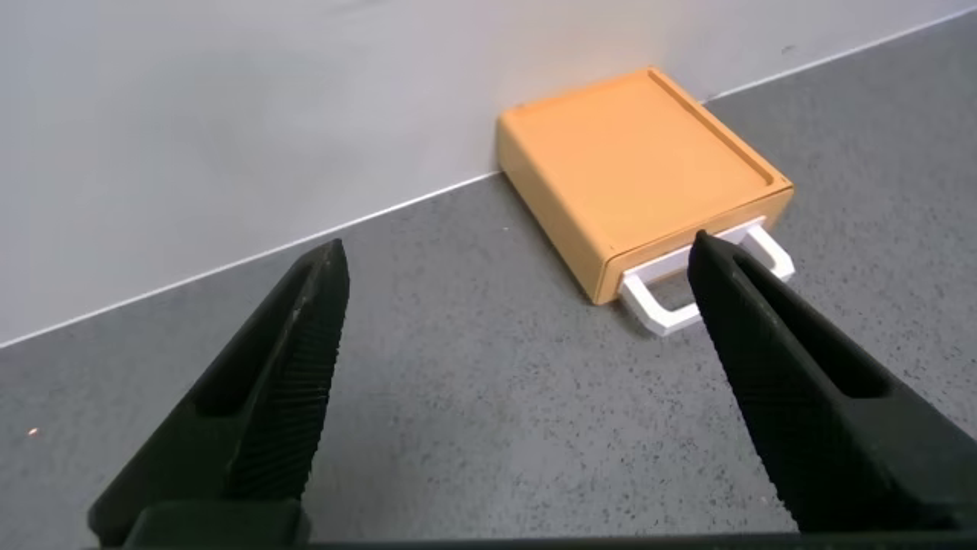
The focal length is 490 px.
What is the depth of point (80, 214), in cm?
41.5
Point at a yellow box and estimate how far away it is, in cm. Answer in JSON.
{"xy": [632, 173], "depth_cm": 45.9}
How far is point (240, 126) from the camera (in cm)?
41.8
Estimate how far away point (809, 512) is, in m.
0.078
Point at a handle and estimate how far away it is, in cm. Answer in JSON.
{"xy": [663, 321], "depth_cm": 40.1}
